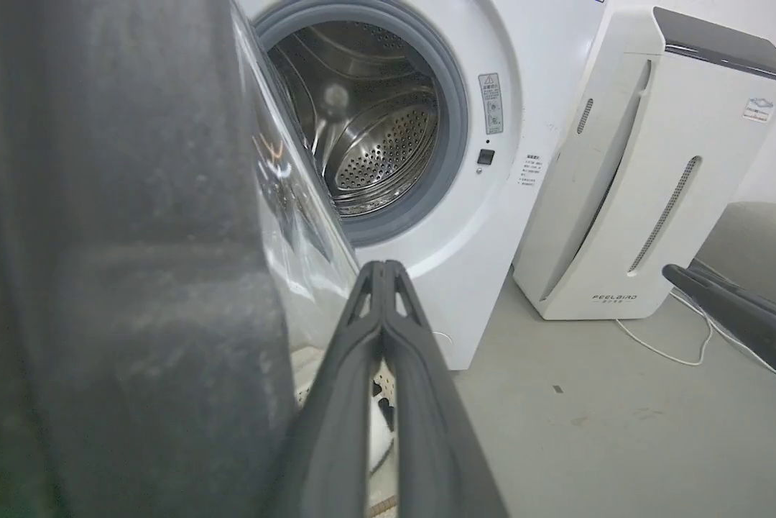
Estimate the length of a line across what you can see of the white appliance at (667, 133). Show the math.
True size ≈ 73.8 cm
Edges: (593, 319), (712, 23)
Size in the image = √((712 − 593)² + (319 − 23)²) = 319 px
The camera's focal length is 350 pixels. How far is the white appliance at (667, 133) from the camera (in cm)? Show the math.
Distance = focal length × true size / size in the image = 350 × 73.8 / 319 = 81.0 cm
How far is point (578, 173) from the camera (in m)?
0.850
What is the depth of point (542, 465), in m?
0.626
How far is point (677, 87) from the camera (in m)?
0.643
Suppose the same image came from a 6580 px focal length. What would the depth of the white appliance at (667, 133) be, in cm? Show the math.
Distance = focal length × true size / size in the image = 6580 × 73.8 / 319 = 1522.3 cm
